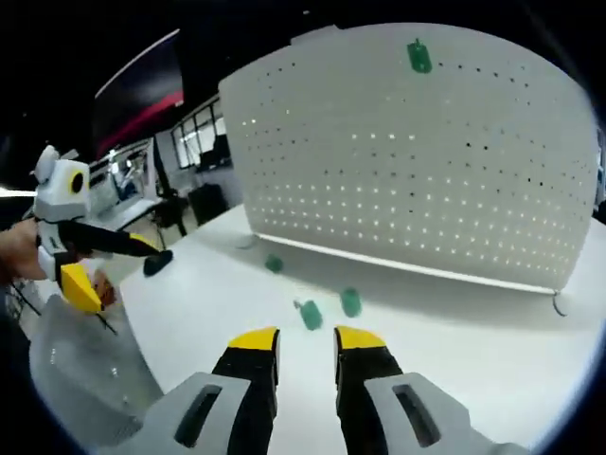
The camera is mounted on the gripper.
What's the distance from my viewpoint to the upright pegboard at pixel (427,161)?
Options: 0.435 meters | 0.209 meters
0.209 meters
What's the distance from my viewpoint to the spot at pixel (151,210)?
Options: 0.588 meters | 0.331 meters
0.588 meters
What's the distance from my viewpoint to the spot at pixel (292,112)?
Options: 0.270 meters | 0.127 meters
0.270 meters
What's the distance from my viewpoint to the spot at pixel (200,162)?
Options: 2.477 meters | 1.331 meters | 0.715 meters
2.477 meters
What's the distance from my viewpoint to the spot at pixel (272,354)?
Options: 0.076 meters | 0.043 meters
0.076 meters
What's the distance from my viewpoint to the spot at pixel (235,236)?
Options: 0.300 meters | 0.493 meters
0.493 meters
